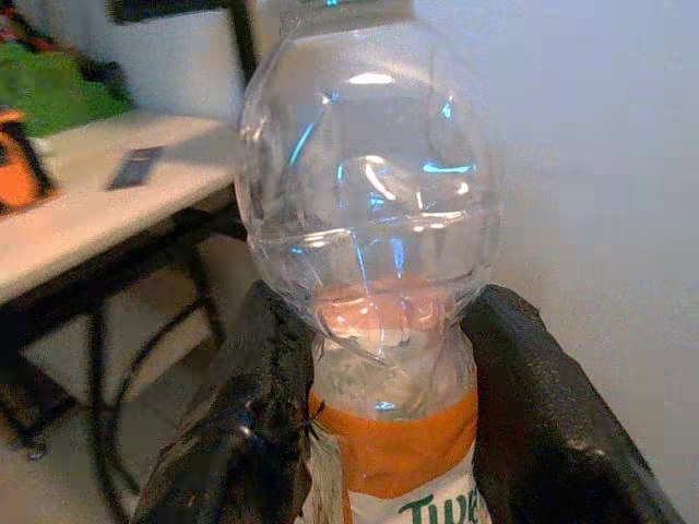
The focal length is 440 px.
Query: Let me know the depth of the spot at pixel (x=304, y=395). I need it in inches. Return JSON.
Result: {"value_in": 2.6}
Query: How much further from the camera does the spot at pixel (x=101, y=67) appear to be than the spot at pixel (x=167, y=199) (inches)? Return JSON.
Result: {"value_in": 12.9}
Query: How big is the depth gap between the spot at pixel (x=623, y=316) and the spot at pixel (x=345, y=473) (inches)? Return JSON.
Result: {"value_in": 16.8}
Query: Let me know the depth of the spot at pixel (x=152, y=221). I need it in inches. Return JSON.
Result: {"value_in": 17.2}
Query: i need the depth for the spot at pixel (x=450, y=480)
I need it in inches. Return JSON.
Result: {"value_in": 2.7}
